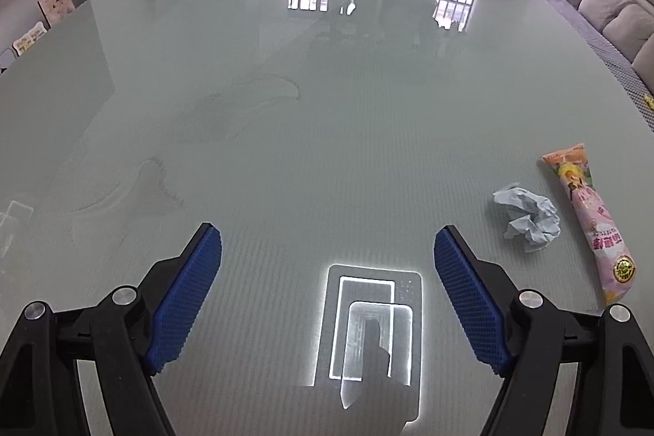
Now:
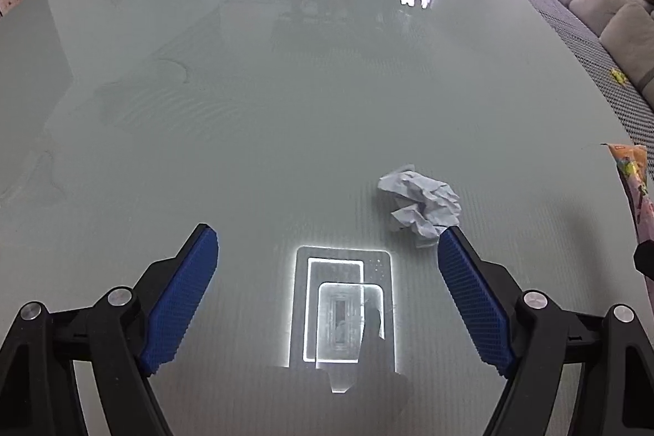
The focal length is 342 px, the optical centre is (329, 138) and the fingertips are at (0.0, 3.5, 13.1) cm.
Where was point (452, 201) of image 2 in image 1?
[553, 213]
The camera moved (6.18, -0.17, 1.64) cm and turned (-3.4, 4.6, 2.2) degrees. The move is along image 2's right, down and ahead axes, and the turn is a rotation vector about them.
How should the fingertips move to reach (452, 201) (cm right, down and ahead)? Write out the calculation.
Same point in image 1: (553, 213)
Lens distortion: too large to triangulate
Depth by eye ~ 16.7 cm
Right of the camera ~ 6.4 cm
Down from the camera ~ 3.3 cm
From the fingertips = (right, down, depth) - fingertips = (6.4, 3.3, 16.7) - (0.0, 3.5, 13.1) = (6.4, -0.2, 3.6) cm
Would the fingertips close on that exact spot? no
